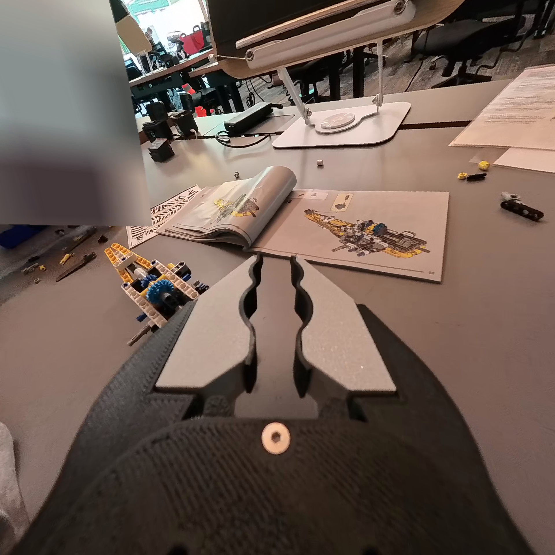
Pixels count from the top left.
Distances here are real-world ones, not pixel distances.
1. how far between the point at x=223, y=247 and the point at x=316, y=275
205 millimeters
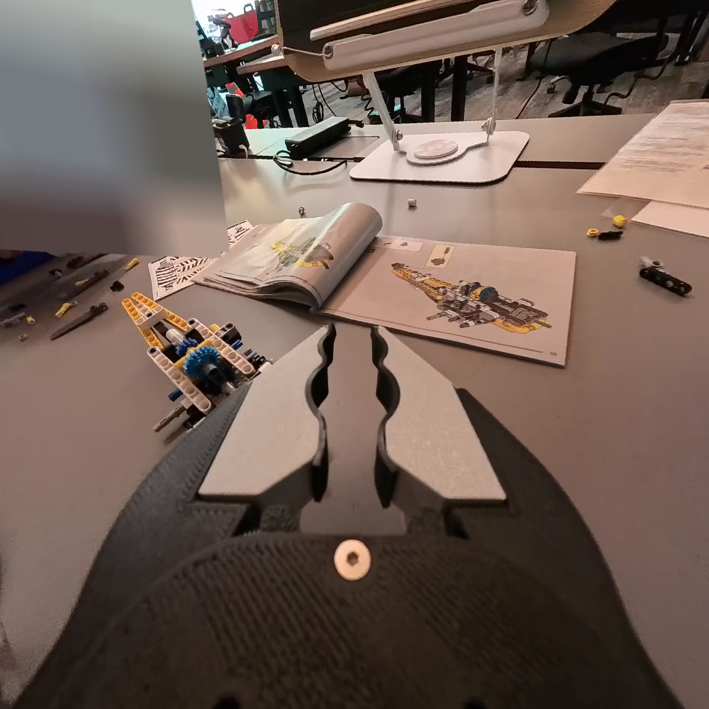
2. how far between the point at x=273, y=483 and the point at x=582, y=674
56 millimeters
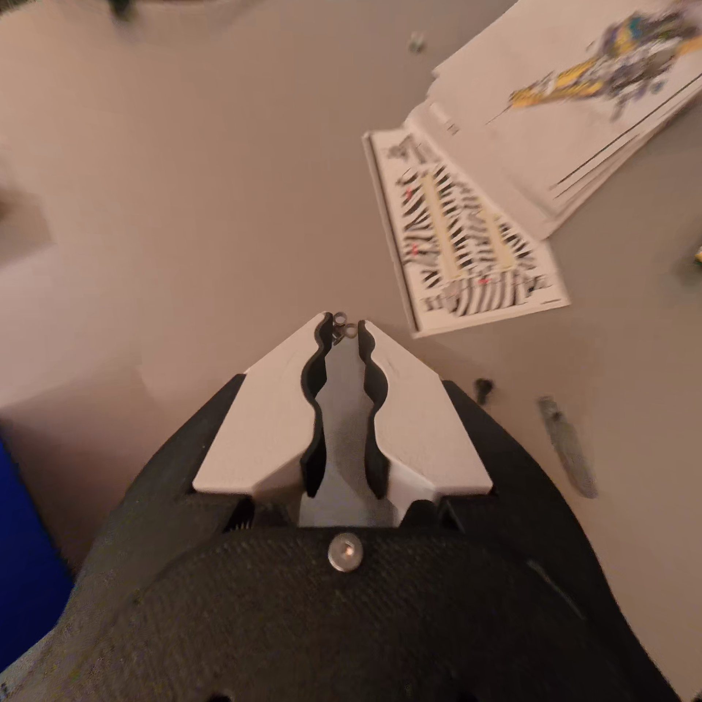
3. how far between the point at x=301, y=390 and the point at x=122, y=368
135 millimeters
